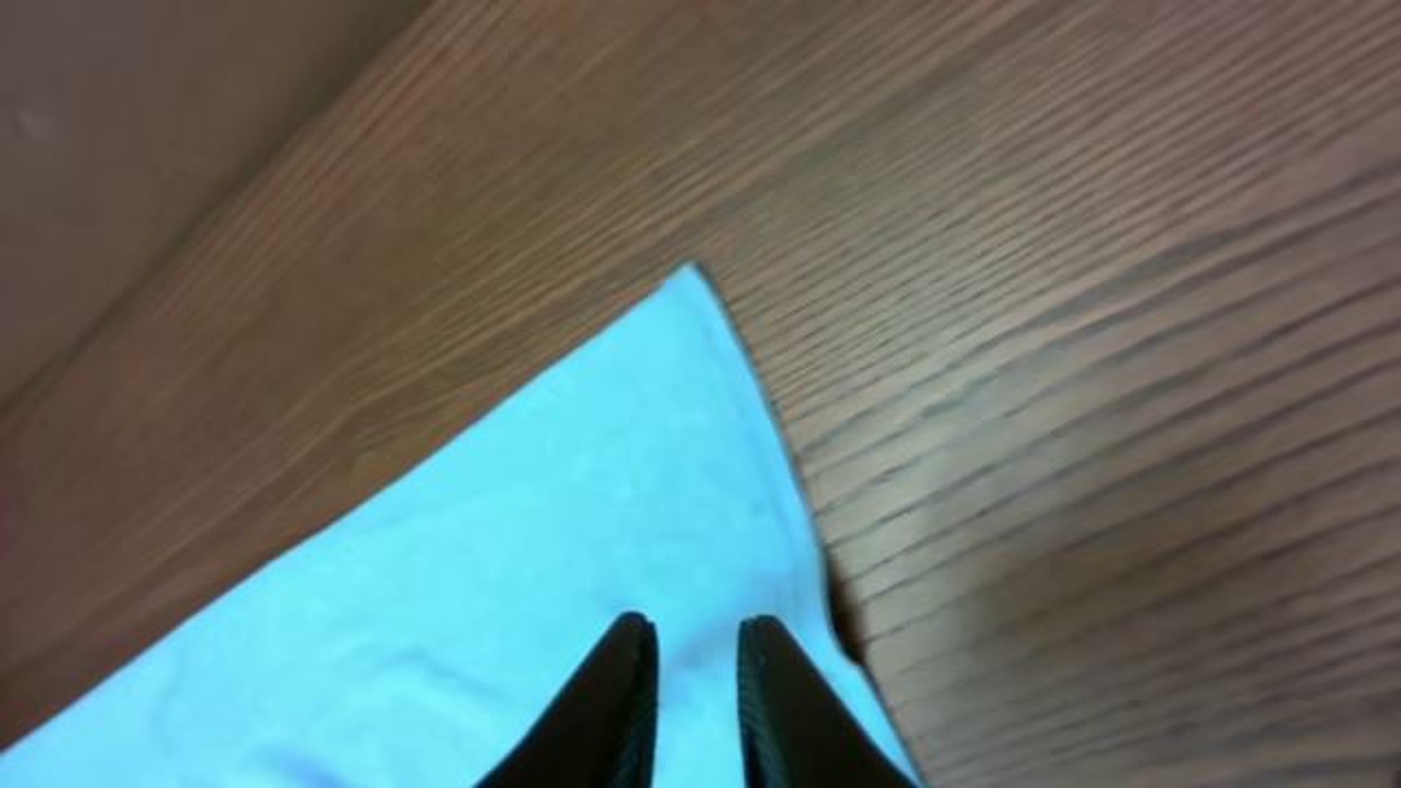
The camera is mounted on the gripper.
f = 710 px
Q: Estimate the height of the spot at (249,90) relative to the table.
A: Its height is 2.7 cm.
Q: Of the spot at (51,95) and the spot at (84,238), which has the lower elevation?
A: The spot at (84,238) is lower.
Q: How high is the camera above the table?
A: The camera is at 22.5 cm.
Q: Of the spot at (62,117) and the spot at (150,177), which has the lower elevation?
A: It's the spot at (150,177).
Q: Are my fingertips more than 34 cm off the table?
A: no
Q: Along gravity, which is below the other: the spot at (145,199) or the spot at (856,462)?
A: The spot at (856,462) is lower.
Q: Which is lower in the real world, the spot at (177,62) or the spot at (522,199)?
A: It's the spot at (522,199).
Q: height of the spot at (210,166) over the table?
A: It's 1.6 cm up.
